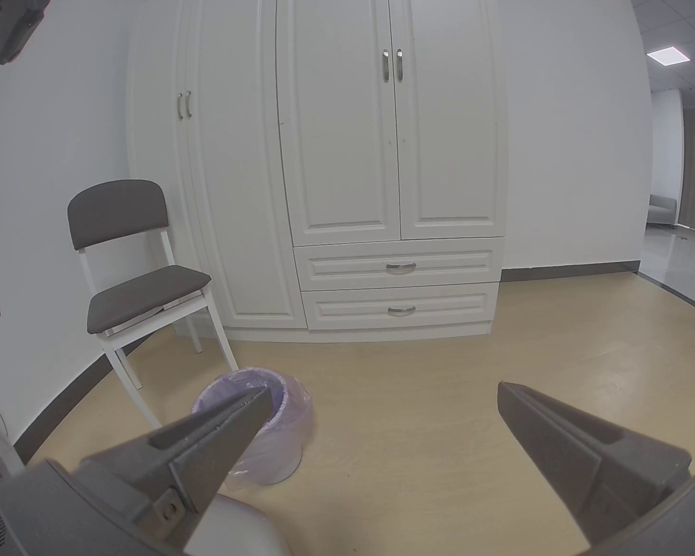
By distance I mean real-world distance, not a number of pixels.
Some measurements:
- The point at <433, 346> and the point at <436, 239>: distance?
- 44.6cm
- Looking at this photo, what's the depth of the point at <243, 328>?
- 110.8cm
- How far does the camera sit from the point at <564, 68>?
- 82.3cm
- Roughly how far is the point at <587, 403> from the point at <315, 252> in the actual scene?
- 109.1cm
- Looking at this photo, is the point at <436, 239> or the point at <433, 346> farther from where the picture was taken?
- The point at <433, 346>
